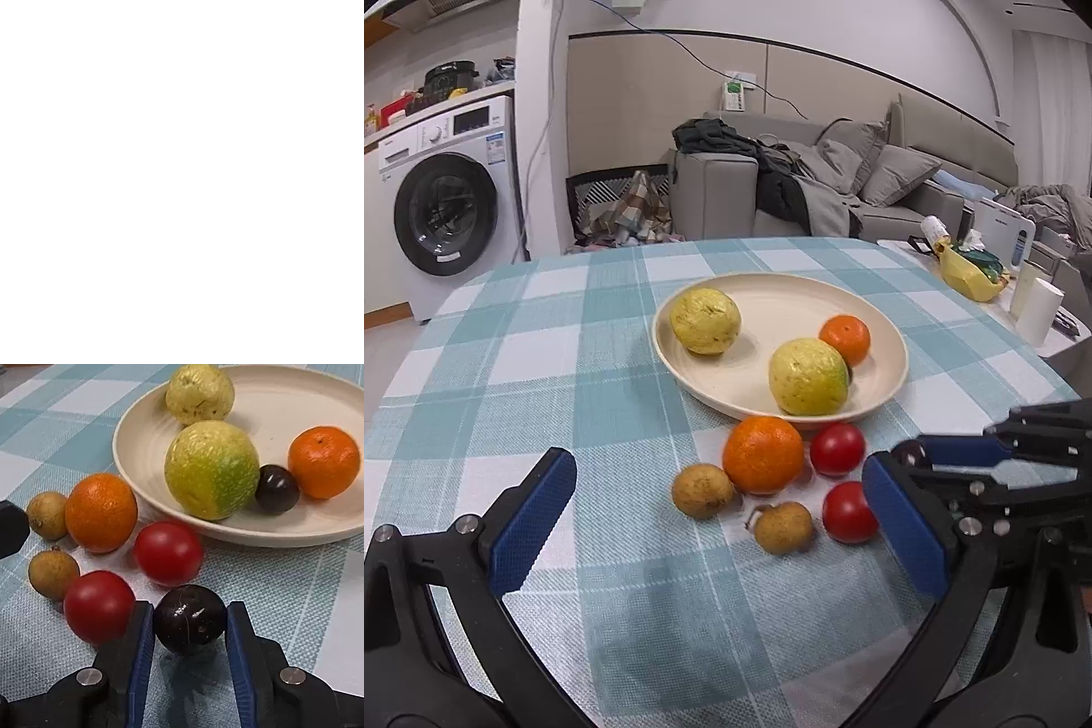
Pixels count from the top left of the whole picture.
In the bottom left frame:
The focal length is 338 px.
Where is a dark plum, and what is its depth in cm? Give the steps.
Position in the image: (190, 618)
Endpoints: (161, 642), (217, 594)
Apparent size = √((217 − 161)² + (642 − 594)²) = 74 px
Actual size ≈ 2.6 cm
Depth = focal length × actual size ÷ apparent size = 338 × 2.6 ÷ 74 = 11.9 cm
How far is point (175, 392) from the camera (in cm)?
21.4
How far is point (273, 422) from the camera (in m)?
0.235
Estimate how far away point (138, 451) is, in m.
0.216
